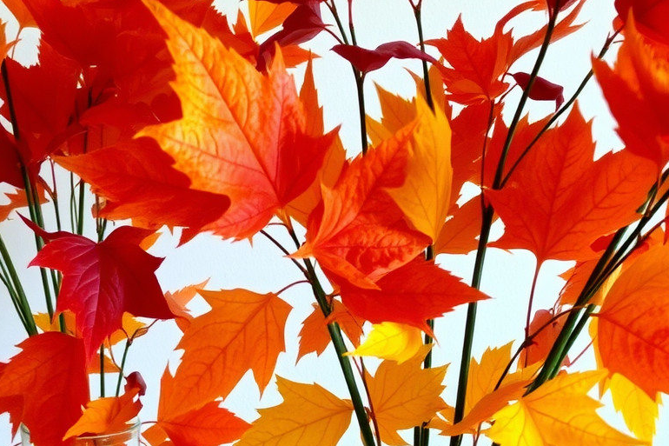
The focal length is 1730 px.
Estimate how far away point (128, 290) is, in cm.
89.9
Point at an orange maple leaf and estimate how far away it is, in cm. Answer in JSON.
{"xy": [236, 129], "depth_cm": 77.2}
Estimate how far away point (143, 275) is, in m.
0.901
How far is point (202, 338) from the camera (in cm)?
92.3
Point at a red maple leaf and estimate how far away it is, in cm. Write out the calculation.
Pixel: (144, 185)
Endpoints: (59, 156), (218, 216)
Size in the image = √((218 - 59)² + (216 - 156)²) = 170 px
Physical size ≈ 8.1 cm
Distance = focal length × physical size / size in the image = 1730 × 8.1 / 170 = 82.4 cm
